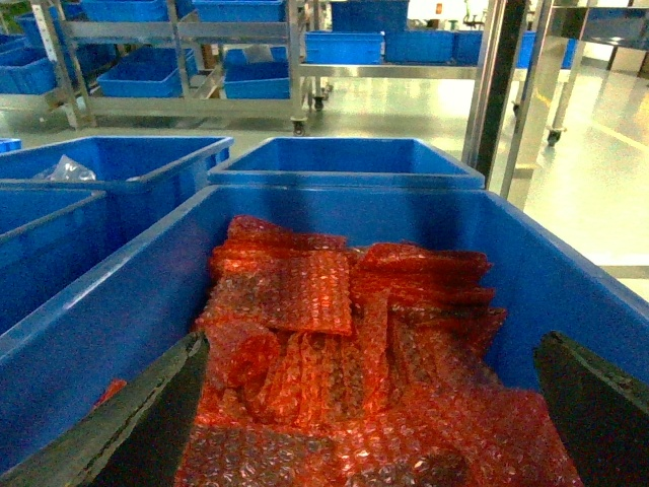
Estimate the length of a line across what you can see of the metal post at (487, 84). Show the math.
Actual span ≈ 5.8 cm
Opposite edges: (476, 82), (508, 89)
Apparent span = √((508 - 476)² + (89 - 82)²) = 33 px
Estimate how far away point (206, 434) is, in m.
0.227
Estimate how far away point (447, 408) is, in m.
0.252
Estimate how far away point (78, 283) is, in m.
0.250
